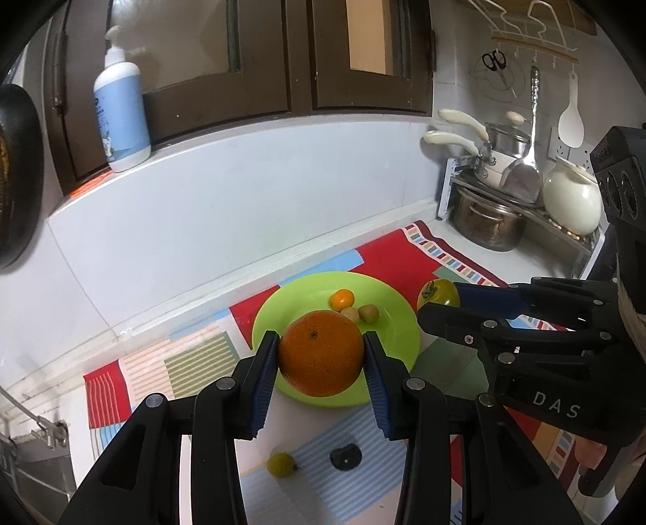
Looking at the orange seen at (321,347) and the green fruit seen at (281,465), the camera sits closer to the orange.
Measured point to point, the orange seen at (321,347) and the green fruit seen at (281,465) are 17.4 centimeters apart.
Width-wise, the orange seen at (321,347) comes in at 3.7 centimeters.
